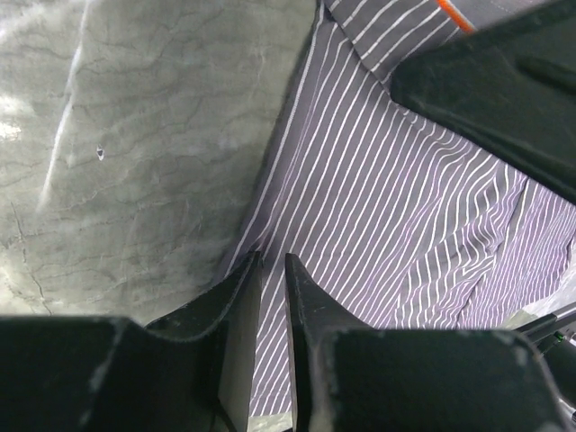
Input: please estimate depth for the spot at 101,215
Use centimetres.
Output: 11.3 centimetres from the camera.
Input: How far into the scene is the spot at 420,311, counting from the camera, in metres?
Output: Depth: 0.239 metres.
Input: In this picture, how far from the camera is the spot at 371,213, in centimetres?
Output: Somewhere near 17.0 centimetres.
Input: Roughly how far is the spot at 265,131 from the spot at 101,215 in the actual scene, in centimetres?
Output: I get 6.1 centimetres.
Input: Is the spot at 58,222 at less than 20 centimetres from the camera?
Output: yes
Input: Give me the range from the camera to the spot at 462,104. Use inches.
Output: That's 4.0 inches.
